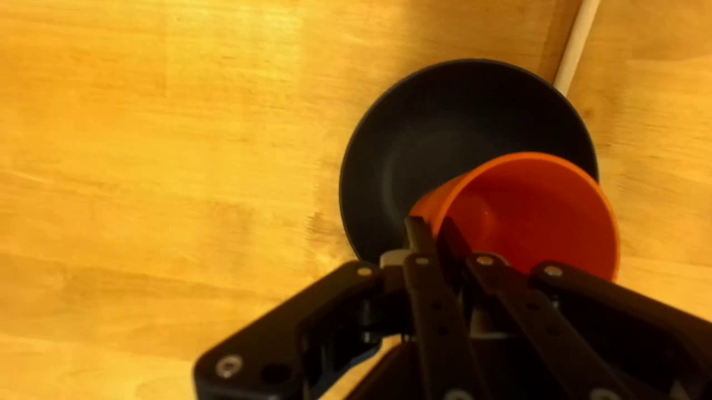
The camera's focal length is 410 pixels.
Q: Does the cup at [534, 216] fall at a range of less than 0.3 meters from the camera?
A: Yes.
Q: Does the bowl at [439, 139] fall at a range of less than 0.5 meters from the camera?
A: Yes.
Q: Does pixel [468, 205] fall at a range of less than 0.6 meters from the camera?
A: Yes.
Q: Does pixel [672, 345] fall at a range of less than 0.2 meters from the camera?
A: Yes.
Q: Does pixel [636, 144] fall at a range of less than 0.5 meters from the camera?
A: Yes.
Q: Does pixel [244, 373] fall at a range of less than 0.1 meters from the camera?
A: Yes.
